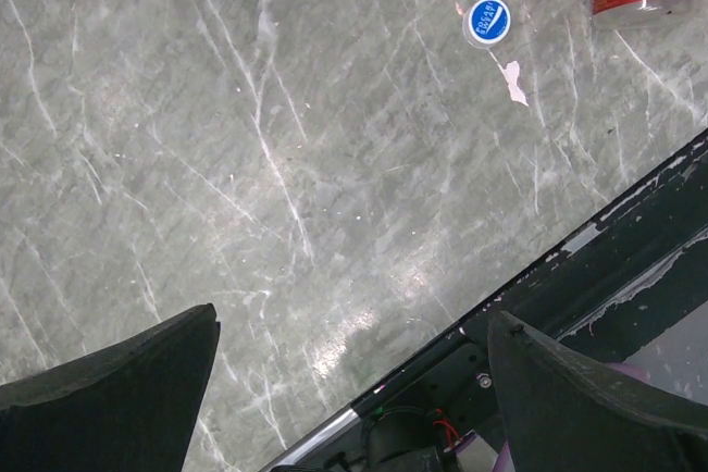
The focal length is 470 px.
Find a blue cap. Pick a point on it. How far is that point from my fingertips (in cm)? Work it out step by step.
Where the fingertips would meet: at (351, 319), depth ≈ 14.9 cm
Blue cap: at (488, 21), depth ≈ 31.6 cm
Forward = object depth - fingertip depth = 31.6 - 14.9 = 16.7 cm
Right of the fingertips ≈ 8.6 cm
Down from the fingertips ≈ -18.2 cm
Distance = √(forward² + right² + down²) = √(16.7² + 8.6² + (-18.2)²) = 26.2 cm
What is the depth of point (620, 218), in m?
0.37
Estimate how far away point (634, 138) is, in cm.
35.4
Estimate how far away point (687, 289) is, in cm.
38.3
